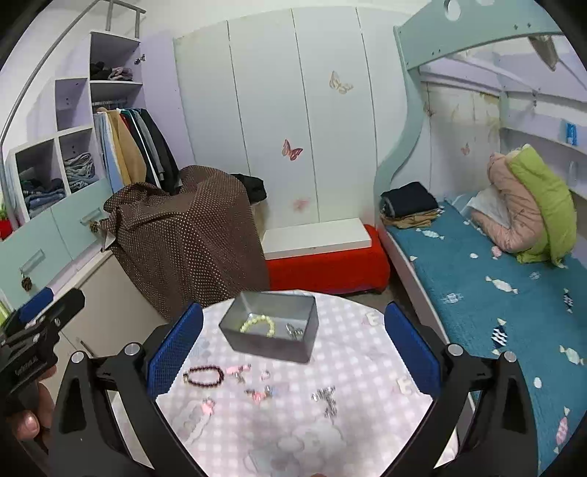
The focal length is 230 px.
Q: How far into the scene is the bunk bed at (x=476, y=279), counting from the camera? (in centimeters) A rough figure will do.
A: 70 centimetres
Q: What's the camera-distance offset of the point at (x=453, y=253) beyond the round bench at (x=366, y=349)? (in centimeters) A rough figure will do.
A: 55 centimetres
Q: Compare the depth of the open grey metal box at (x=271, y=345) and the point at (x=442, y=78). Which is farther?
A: the point at (x=442, y=78)
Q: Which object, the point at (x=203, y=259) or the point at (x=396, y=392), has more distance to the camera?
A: the point at (x=203, y=259)
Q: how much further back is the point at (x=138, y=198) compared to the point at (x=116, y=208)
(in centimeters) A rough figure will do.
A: 15 centimetres
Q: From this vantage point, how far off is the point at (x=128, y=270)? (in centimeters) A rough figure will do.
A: 81 centimetres
